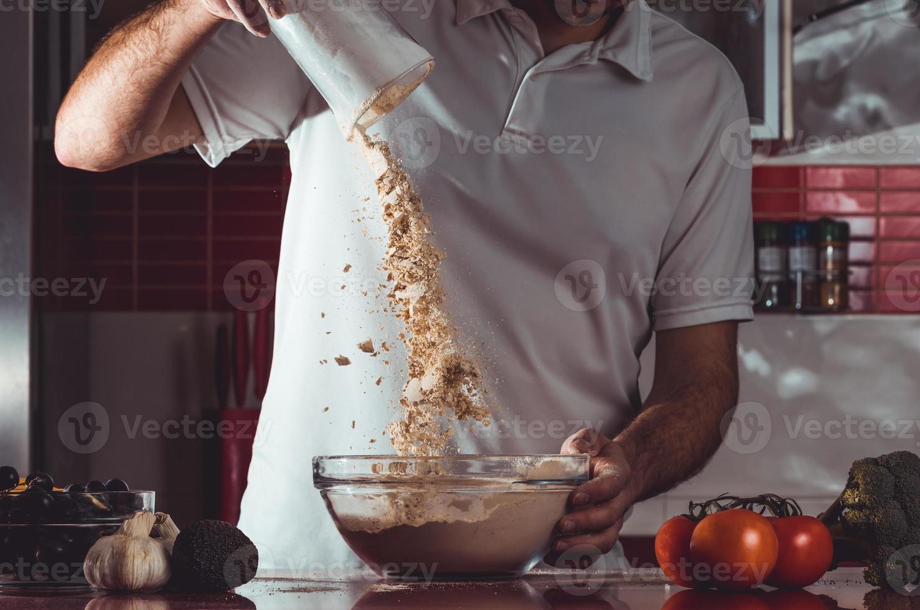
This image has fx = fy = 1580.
Edge to edge, the tomato at <733, 549> spans 7cm.
At its longest, the shirt sleeve at <710, 232> measures roughly 26cm.
The actual distance between the tomato at <733, 549> and the shirt sleeve at <710, 232> is close to 57cm.
Between the glass container at <448, 511> and the shirt sleeve at <710, 232>, the one that lies farther from the camera is the shirt sleeve.
As far as I can tell, the tomato at <733, 549> is 117cm from the camera.
